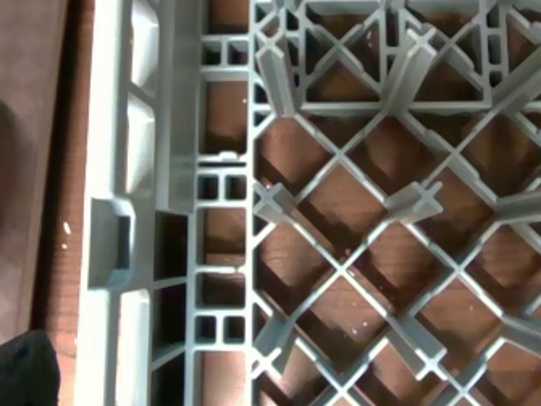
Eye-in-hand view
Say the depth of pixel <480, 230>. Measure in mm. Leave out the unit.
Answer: 248
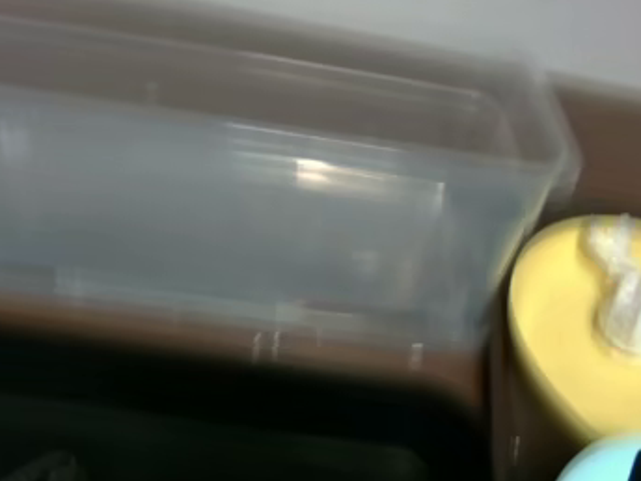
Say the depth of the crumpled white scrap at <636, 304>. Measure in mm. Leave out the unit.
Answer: 303
